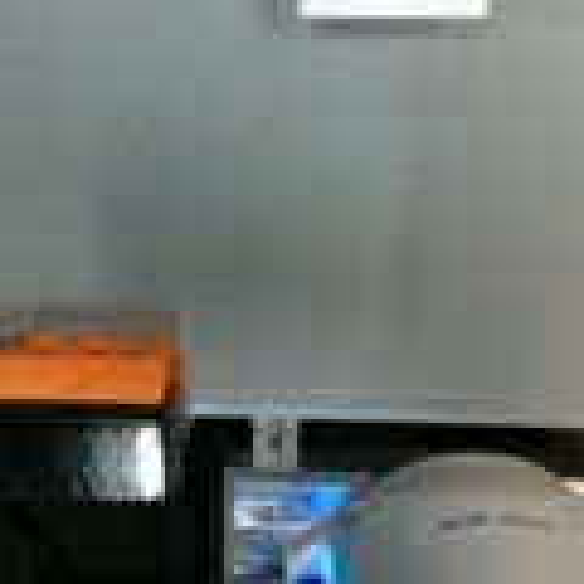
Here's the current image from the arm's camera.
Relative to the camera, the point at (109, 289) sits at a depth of 8.8 in.
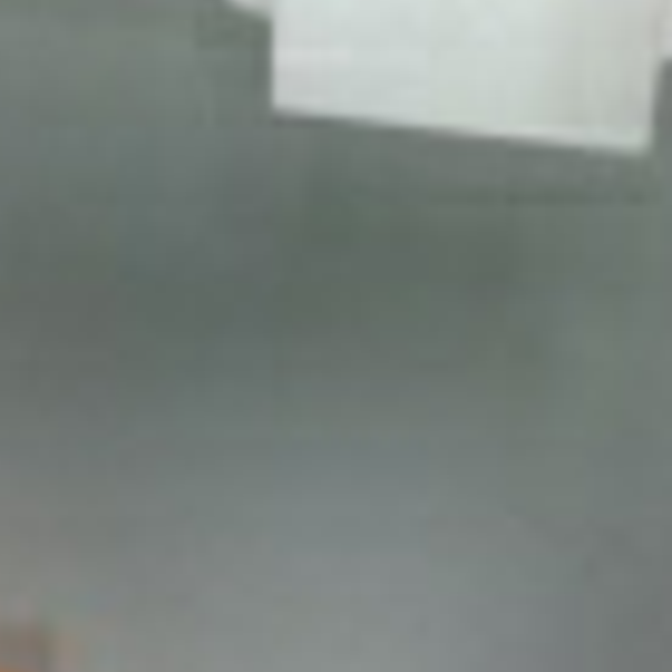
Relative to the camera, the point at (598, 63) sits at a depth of 6.3 in.
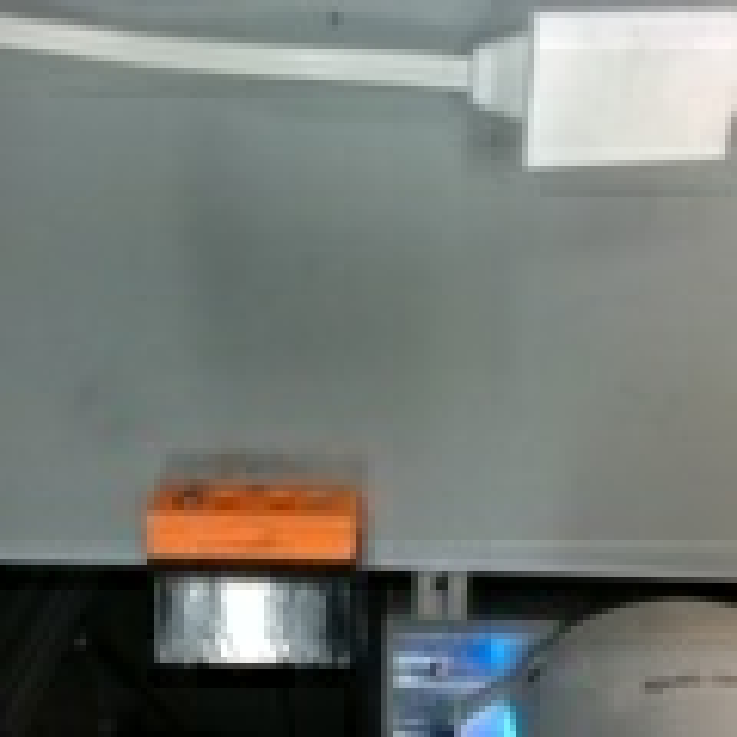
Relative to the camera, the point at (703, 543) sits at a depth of 10.5 in.
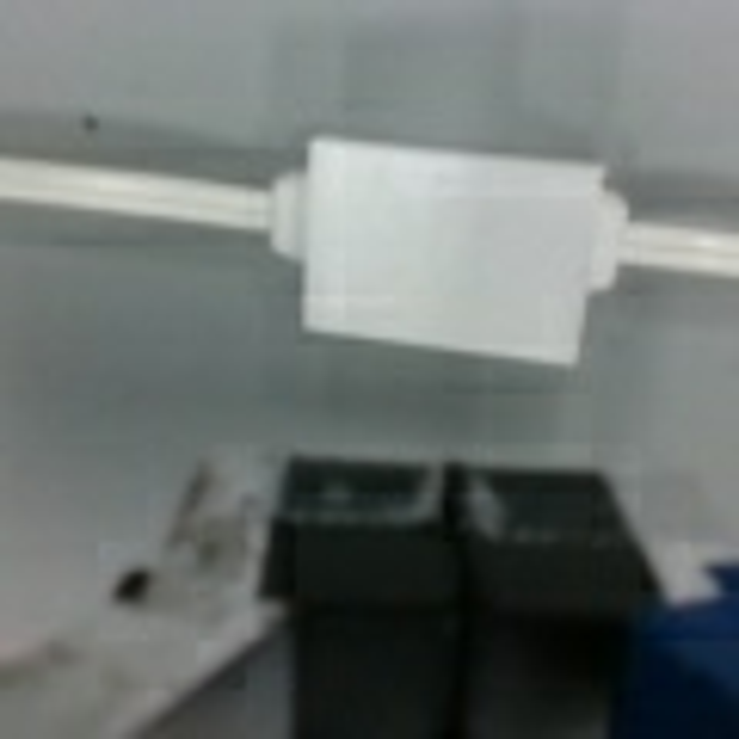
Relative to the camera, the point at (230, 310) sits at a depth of 6.7 in.
